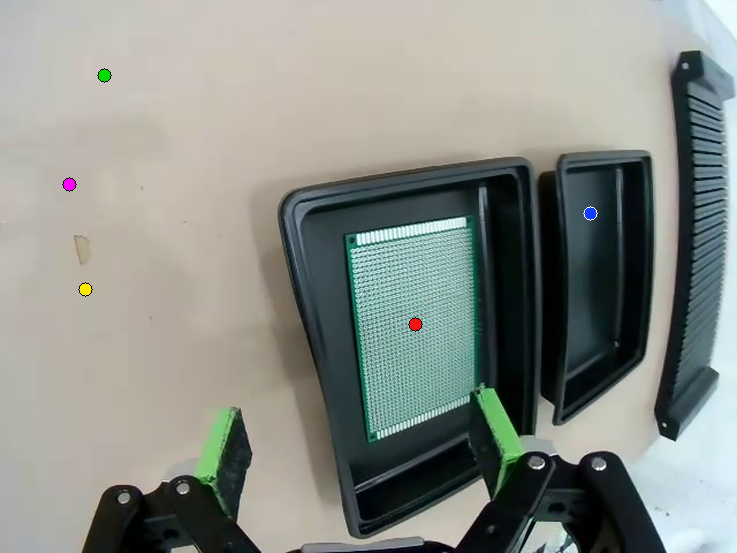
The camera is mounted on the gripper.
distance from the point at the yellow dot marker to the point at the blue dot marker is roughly 32 cm
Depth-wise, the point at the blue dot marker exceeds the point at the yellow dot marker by 13 cm.
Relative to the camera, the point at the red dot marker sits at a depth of 22 cm.
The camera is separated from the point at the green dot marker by 13 cm.
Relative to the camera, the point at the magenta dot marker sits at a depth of 13 cm.
